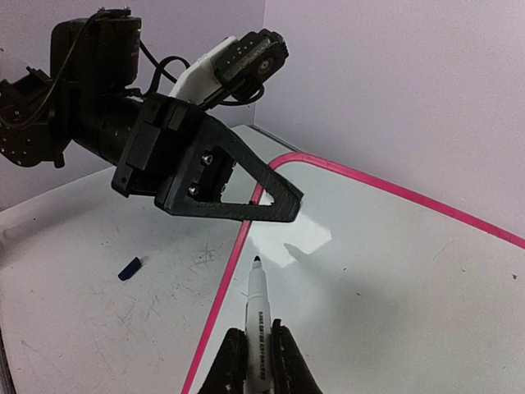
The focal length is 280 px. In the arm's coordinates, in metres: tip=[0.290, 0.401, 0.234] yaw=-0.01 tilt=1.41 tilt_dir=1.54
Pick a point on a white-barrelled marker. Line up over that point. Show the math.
White-barrelled marker: pixel (258, 308)
Going straight down, the gripper lands at: (262, 339)
Error right in the picture ≈ -0.002 m
Error up in the picture ≈ 0.011 m
Picture right, in the arm's axes = (cos(yaw), sin(yaw)) = (cos(-0.01), sin(-0.01)) = (1.000, -0.010)
Picture up, in the arm's axes = (-sin(yaw), cos(yaw)) = (0.010, 1.000)
Move = error right × picture right + error up × picture up = -0.002 × (1.000, -0.010) + 0.011 × (0.010, 1.000) = (-0.002, 0.011) m
New position = tip + move = (0.290, 0.401) + (-0.002, 0.011) = (0.288, 0.412) m
Distance to move = √((-0.002)² + 0.011²) = 0.011 m
Lined up to begin with (within 0.02 m)? 0.011 < 0.02, so yes
